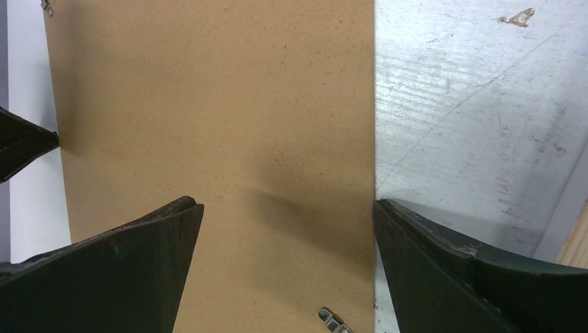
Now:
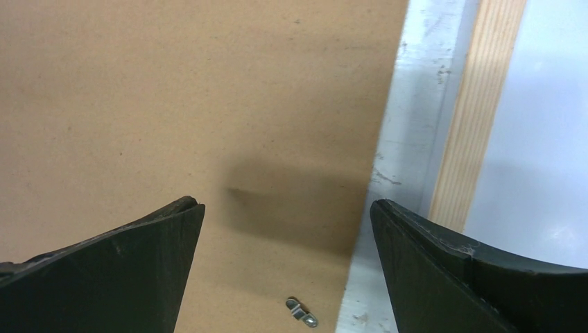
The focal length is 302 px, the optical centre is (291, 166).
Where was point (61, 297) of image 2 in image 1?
on the gripper
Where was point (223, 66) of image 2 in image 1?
[355, 171]
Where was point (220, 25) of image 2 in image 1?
[358, 131]
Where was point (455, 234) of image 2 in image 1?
on the gripper
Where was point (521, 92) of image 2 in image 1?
out of view
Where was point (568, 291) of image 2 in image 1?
on the gripper
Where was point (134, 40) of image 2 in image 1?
[267, 129]
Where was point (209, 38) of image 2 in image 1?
[344, 141]
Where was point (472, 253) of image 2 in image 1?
on the gripper
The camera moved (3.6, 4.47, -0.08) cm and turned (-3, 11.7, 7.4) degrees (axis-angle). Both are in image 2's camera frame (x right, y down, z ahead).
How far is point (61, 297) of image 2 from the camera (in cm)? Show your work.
In image 1: it moves with the camera, so can't triangulate
Depth by eye ~ 6.0 cm
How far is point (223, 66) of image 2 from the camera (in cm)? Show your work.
In image 1: (355, 171)
Lens distortion: small
Corrected for the turn = (355, 171) rotated by (3, -11.7, -7.4) degrees = (292, 151)
Shift in y = 151 - 66 = 85 px
Pixels from centre = 151 - 166 = -15 px
Depth = (focal length * move down - pixels from centre * move ahead) / shift = (302 * 4.47 - (-15) * (-0.08)) / 85 = (1349.94 - 1.2) / 85 = 1348.74 / 85 = 15.9 cm
